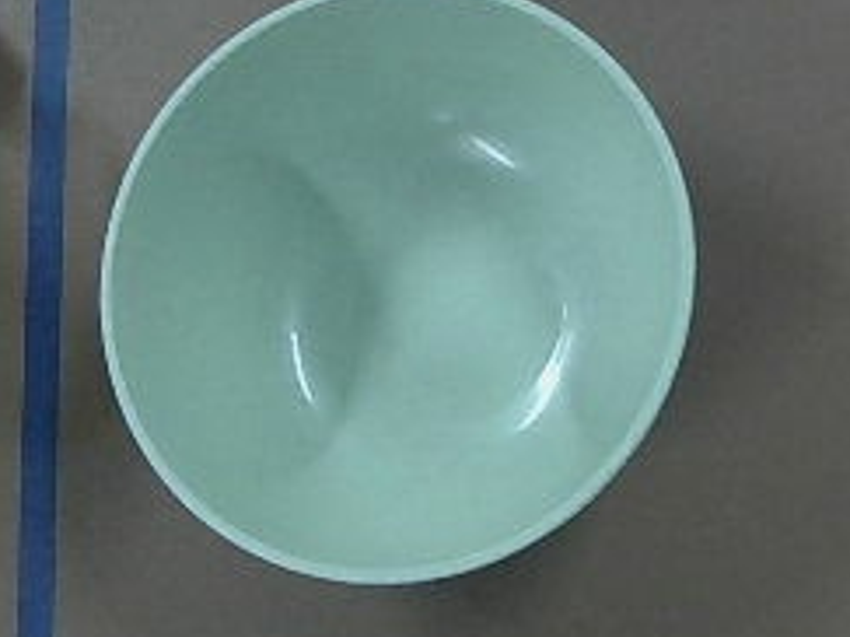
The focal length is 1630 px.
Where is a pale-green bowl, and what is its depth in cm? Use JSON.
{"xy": [400, 246], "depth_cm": 40.8}
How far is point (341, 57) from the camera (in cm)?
38.0
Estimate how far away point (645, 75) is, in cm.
41.3
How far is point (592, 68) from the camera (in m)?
0.357
